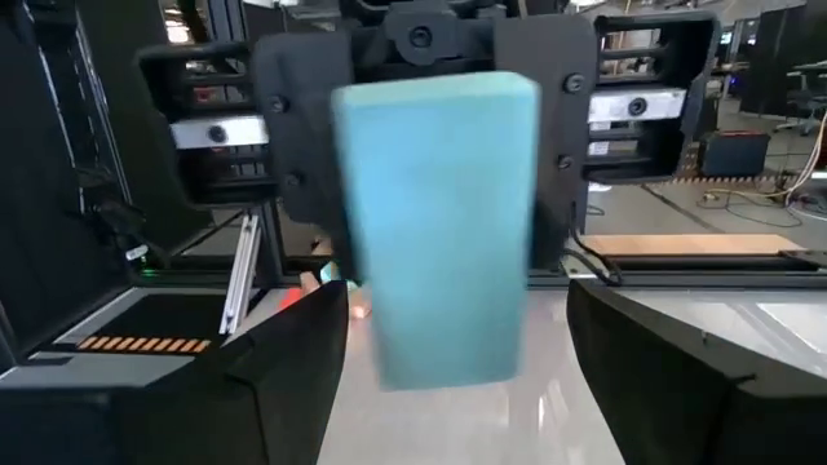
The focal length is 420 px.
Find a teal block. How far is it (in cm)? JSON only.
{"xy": [434, 133], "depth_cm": 6.3}
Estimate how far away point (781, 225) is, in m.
2.562
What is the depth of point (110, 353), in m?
0.467
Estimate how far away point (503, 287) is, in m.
0.079
